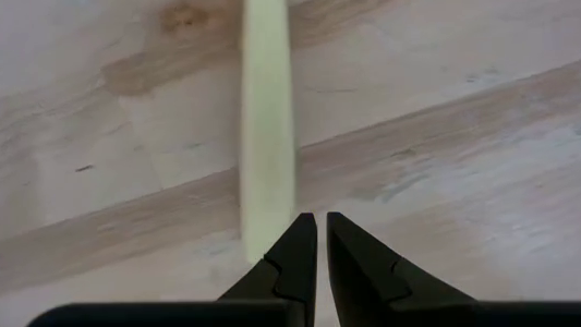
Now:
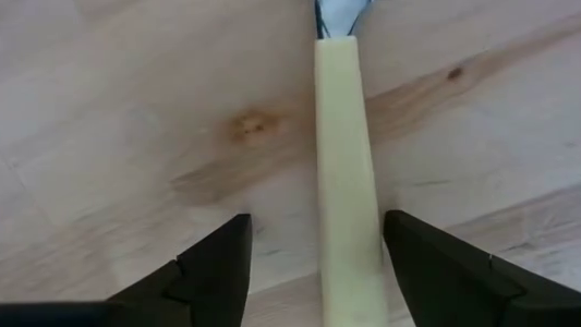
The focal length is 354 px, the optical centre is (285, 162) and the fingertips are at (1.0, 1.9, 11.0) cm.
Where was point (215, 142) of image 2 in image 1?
[146, 32]
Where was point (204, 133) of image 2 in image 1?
[136, 22]
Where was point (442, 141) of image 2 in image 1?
[346, 53]
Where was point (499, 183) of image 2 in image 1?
[386, 96]
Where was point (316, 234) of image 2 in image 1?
[235, 131]
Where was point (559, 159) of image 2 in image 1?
[435, 81]
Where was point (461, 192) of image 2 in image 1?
[357, 101]
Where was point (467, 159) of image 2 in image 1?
[364, 72]
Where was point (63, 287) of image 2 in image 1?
out of view
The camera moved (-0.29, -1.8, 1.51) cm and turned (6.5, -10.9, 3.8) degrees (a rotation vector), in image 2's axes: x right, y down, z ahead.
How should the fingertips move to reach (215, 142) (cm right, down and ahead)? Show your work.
In image 1: (146, 32)
Lens distortion: small
With the camera's turn undone = (146, 32) rotated by (-6.5, 10.9, -3.8) degrees = (216, 88)
Shift in y = 88 - 142 = -54 px
Pixels from centre = 88 - 162 = -74 px
Depth = (focal length × move down - pixels from centre × move ahead) / shift = (354 × (-1.8) - (-74) × 1.51) / (-54) = (-637.2 - (-111.74)) / (-54) = -525.46 / (-54) = 9.7 cm
Right of the camera = (x - centre x) × depth / focal length = (215 - 285) × 9.7 / 354 = -1.9 cm
Down from the camera = (y - centre y) × depth / focal length = (142 - 162) × 9.7 / 354 = -0.5 cm
Offset = (right, down, depth) - fingertips = (-1.9, -0.5, 9.7) - (1.0, 1.9, 11.0) = (-2.9, -2.4, -1.3) cm
Between the fingers? no
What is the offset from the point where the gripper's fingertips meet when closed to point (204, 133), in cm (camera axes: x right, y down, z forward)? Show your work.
In image 1: (136, 22)
Lens distortion: small
With the camera's turn undone = (136, 22) rotated by (-6.5, 10.9, -3.8) degrees = (207, 80)
Shift in y = 80 - 133 = -53 px
Pixels from centre = 80 - 162 = -82 px
Depth = (focal length × move down - pixels from centre × move ahead) / shift = (354 × (-1.8) - (-82) × 1.51) / (-53) = (-637.2 - (-123.82)) / (-53) = -513.38 / (-53) = 9.7 cm
Right of the camera = (x - centre x) × depth / focal length = (204 - 285) × 9.7 / 354 = -2.2 cm
Down from the camera = (y - centre y) × depth / focal length = (133 - 162) × 9.7 / 354 = -0.8 cm
Offset = (right, down, depth) - fingertips = (-2.2, -0.8, 9.7) - (1.0, 1.9, 11.0) = (-3.2, -2.7, -1.3) cm
Between the fingers? no
